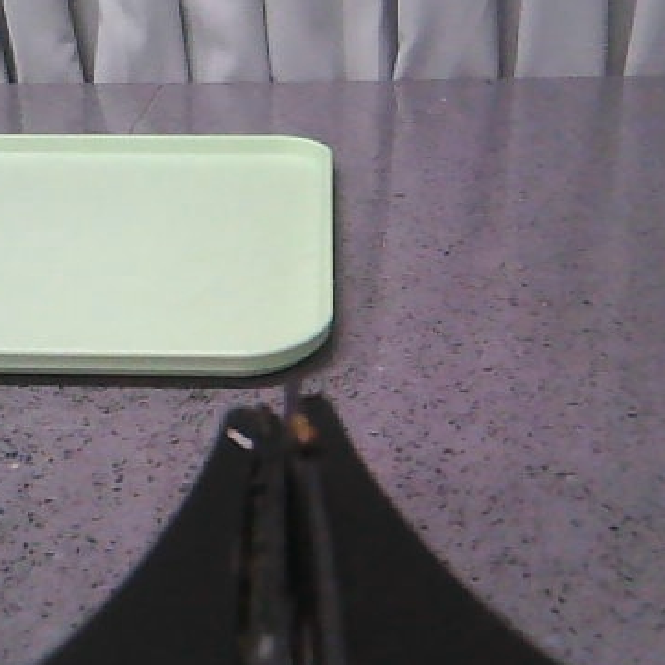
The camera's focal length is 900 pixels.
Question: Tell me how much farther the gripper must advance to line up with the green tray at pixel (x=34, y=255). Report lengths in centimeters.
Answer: 29.1 cm

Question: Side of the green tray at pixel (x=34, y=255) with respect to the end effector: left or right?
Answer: left

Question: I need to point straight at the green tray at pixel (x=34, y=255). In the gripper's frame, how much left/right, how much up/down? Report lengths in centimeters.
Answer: 11.2 cm left, then 9.0 cm down

